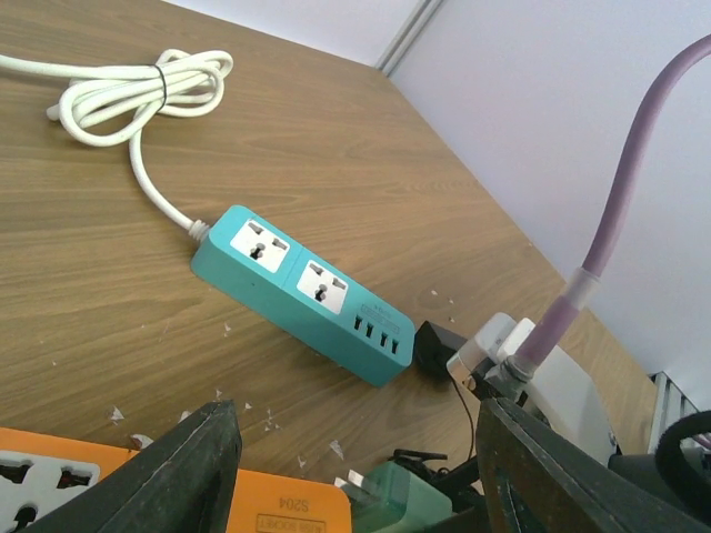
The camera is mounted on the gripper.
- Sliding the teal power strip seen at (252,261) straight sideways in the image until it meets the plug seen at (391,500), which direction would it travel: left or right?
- right
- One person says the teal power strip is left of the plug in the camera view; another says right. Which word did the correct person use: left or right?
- left
